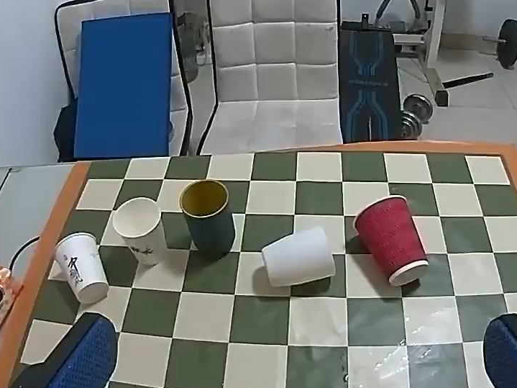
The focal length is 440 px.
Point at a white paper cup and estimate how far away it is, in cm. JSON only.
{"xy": [300, 258], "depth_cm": 59.6}
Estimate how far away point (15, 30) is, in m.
1.005
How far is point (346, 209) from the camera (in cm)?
73.3
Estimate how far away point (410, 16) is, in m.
2.351
